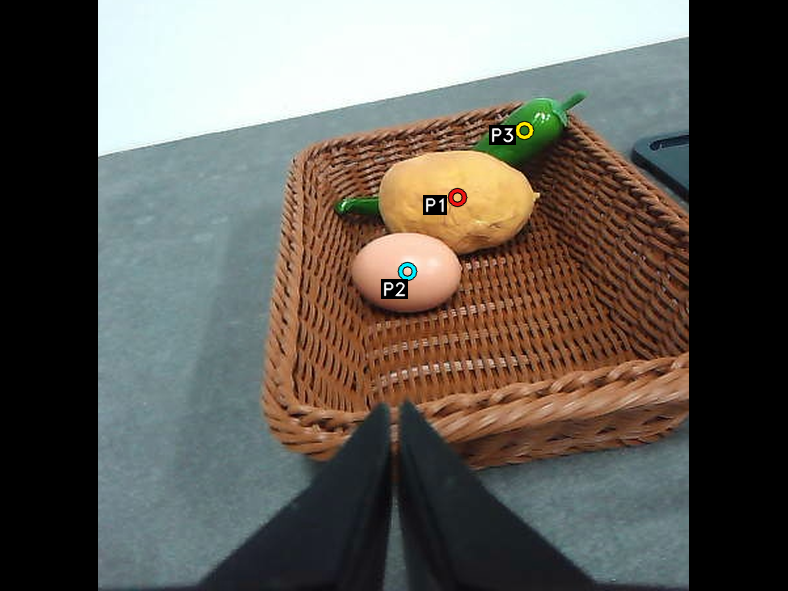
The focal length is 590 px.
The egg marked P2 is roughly 5.9 cm across.
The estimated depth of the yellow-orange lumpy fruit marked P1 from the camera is 33.9 cm.
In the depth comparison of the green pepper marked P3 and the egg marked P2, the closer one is the egg.
